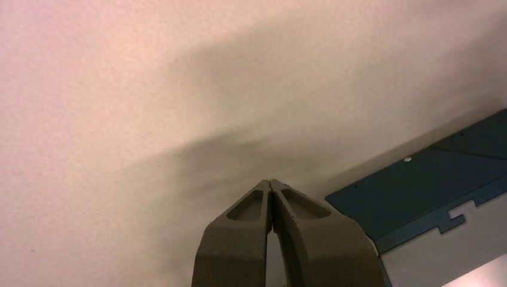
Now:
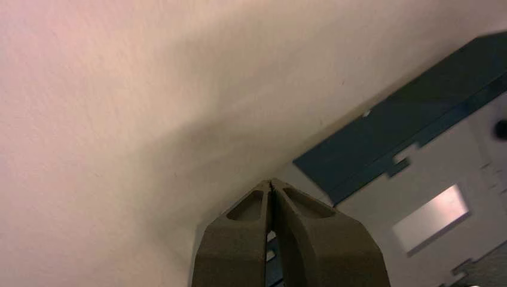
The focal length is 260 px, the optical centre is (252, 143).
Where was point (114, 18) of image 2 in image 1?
[210, 130]
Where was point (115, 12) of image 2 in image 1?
[212, 125]
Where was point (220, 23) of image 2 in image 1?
[304, 141]
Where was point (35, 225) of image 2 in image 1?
out of view
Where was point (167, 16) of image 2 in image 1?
[258, 132]
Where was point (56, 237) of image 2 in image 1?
out of view
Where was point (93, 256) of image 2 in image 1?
out of view
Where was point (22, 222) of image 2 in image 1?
out of view
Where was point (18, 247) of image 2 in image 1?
out of view
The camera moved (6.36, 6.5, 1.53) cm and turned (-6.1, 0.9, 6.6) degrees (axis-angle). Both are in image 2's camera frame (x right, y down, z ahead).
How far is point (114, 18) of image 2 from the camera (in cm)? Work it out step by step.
Same point in image 1: (210, 130)
Lens distortion: small
With the camera's turn undone = (210, 130) rotated by (6.1, -0.9, -6.6) degrees = (203, 107)
Shift in x = 203 - 114 = 89 px
Pixels from centre = 203 - 252 = -49 px
Depth = (focal length * move right - pixels from centre * move ahead) / shift = (260 * 6.36 - (-49) * 1.53) / 89 = (1653.6 - (-74.97)) / 89 = 1728.57 / 89 = 19.4 cm
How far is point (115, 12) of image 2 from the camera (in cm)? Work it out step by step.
Same point in image 1: (212, 125)
Lens distortion: small
With the camera's turn undone = (212, 125) rotated by (6.1, -0.9, -6.6) degrees = (204, 102)
Shift in y = 102 - 12 = 90 px
Pixels from centre = 102 - 143 = -41 px
Depth = (focal length * move down - pixels from centre * move ahead) / shift = (260 * 6.5 - (-41) * 1.53) / 90 = (1690 - (-62.73)) / 90 = 1752.73 / 90 = 19.5 cm
